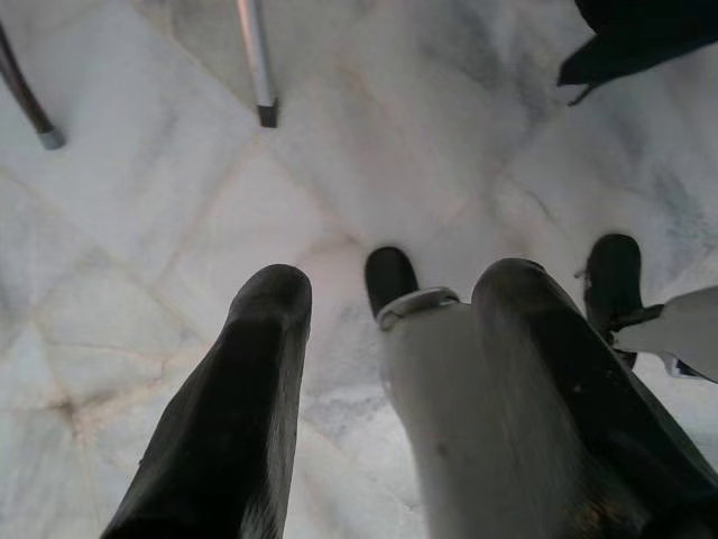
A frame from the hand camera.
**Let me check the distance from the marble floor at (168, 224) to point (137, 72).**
Close to 20.1 cm.

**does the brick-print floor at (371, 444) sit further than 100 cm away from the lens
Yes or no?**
I don't see any brick-print floor in this image.

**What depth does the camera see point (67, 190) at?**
60.8 cm or so.

